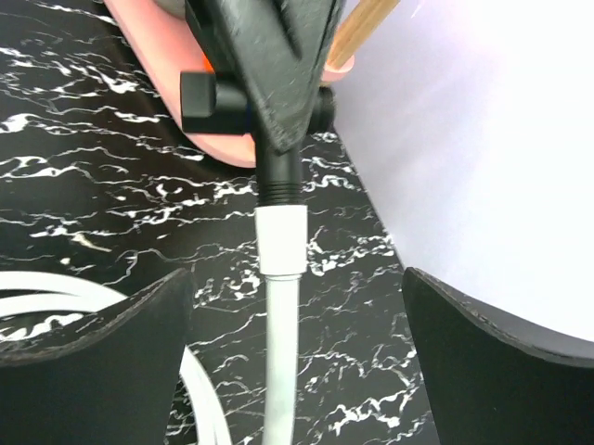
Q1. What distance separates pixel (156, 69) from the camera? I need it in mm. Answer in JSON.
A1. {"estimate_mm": 480}

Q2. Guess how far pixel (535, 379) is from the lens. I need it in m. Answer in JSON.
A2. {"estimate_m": 0.06}

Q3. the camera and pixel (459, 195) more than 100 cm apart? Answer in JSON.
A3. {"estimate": false}

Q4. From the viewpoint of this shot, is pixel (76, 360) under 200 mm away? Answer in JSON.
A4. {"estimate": true}

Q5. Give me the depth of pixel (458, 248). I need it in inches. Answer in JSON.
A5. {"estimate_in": 23}

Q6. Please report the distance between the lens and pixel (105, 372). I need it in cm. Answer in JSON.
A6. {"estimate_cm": 8}

